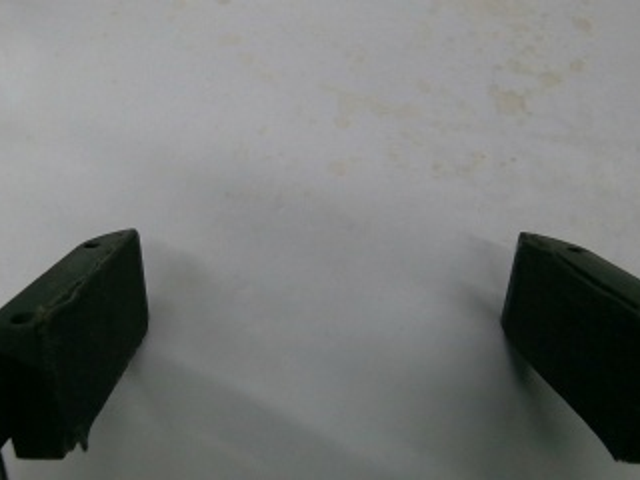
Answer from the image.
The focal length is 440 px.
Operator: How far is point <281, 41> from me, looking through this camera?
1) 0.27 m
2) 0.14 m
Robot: 2
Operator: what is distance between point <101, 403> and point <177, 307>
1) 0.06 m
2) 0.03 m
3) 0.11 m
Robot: 2
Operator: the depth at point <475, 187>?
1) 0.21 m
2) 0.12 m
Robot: 2
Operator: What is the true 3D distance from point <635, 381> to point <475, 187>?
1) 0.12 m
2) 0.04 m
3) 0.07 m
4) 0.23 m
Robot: 3
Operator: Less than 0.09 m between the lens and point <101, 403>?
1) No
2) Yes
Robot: 2
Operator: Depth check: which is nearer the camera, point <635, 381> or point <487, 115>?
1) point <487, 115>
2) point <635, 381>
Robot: 2
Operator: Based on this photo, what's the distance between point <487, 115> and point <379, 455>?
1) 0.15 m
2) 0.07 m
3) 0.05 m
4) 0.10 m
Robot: 4
